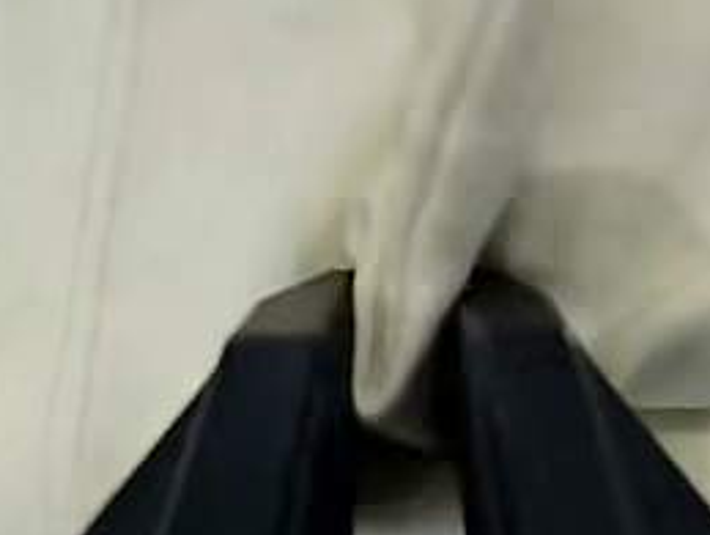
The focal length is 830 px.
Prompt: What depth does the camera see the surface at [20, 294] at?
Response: 10.3 cm

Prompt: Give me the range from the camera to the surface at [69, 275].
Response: 10.3 cm

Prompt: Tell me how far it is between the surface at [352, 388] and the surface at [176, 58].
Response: 5.9 cm

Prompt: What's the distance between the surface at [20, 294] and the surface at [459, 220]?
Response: 5.2 cm

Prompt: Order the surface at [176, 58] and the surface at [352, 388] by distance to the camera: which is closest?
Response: the surface at [352, 388]

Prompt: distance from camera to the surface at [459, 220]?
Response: 8.8 cm

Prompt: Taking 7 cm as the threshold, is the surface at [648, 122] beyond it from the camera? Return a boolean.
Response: true

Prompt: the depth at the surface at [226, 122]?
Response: 10.8 cm

